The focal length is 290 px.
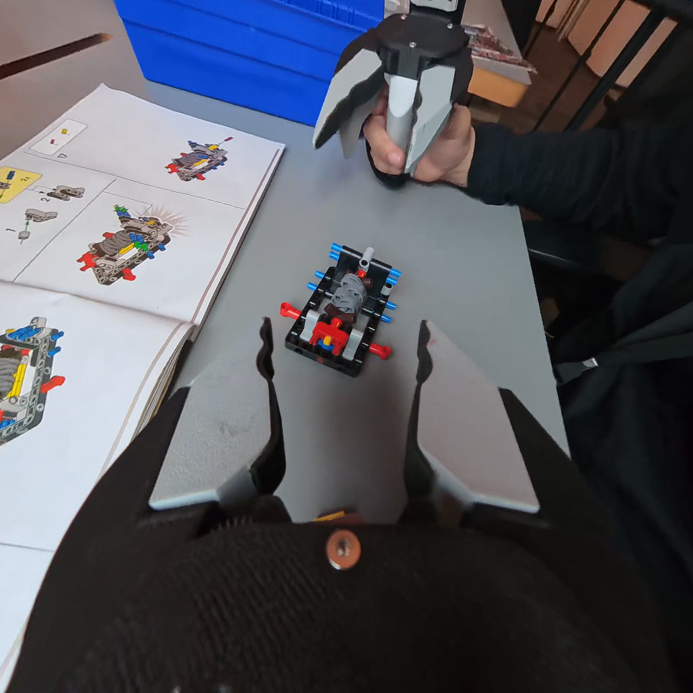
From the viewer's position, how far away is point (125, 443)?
0.145m

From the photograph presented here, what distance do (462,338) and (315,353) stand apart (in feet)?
0.431

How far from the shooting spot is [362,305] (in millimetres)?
224

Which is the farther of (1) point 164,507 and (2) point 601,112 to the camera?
(2) point 601,112

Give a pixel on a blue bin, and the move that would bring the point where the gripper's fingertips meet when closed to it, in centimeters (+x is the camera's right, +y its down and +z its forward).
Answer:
[243, 41], offset (-10.9, -31.0, 15.7)

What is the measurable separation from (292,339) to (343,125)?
0.610ft

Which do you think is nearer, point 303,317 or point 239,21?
point 303,317

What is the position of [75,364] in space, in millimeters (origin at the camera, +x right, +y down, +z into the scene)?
(-150, 10, 161)

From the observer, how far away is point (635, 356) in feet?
0.797

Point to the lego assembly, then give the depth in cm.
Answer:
(343, 309), 20.2 cm

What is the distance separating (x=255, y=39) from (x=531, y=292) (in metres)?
0.394

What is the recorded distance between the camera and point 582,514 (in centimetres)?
5.8

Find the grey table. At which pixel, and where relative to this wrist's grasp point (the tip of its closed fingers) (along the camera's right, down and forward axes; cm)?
(450, 243), offset (11.2, -9.6, 16.1)

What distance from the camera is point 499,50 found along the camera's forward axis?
52.9 centimetres

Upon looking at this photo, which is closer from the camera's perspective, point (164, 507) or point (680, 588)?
point (164, 507)

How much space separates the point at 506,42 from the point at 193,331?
0.823 m

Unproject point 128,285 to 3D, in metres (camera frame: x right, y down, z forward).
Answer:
(-0.150, -0.042, 0.201)

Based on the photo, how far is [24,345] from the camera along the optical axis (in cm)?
16.2

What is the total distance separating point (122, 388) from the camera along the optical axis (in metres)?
0.159

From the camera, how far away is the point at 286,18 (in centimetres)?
29.1

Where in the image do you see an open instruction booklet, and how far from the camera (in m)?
(112, 232), 0.218 m
